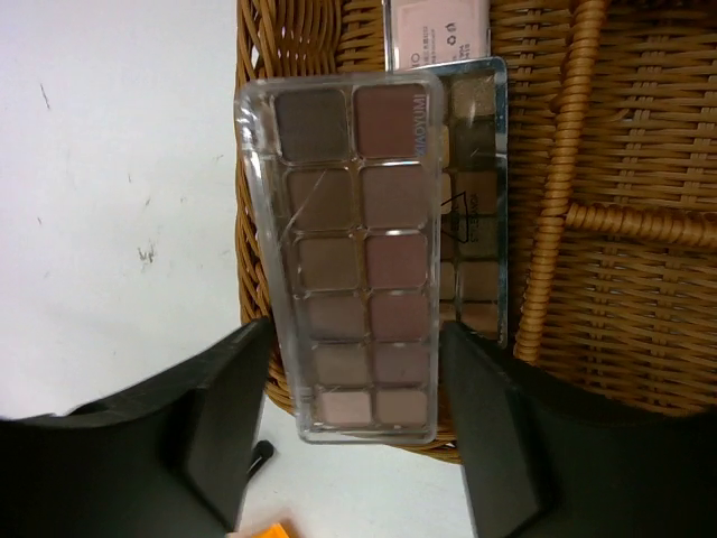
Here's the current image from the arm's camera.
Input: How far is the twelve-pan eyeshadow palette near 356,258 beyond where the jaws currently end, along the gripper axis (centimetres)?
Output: 1.3 cm
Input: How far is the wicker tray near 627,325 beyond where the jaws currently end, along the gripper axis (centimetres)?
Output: 3.0 cm
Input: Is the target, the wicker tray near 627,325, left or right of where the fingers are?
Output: right
